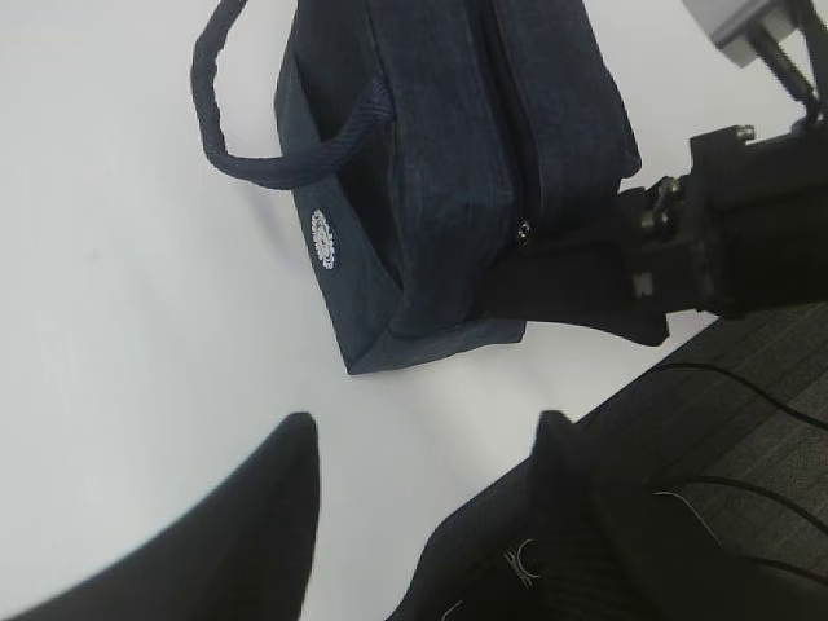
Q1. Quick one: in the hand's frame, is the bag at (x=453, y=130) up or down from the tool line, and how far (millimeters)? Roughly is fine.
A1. Move the gripper 40 millimetres up.

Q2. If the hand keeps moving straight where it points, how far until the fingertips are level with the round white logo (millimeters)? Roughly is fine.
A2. The round white logo is 260 millimetres ahead.

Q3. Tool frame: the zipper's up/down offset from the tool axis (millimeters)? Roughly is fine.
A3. That's 49 millimetres up, gripper frame.

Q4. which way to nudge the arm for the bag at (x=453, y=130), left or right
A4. Right.

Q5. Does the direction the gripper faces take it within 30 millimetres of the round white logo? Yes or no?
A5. no

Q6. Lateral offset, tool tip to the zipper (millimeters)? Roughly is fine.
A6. Looks like 36 millimetres to the right.

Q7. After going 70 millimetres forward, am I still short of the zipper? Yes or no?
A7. yes

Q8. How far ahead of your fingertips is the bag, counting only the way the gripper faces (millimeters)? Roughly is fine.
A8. 165 millimetres ahead.

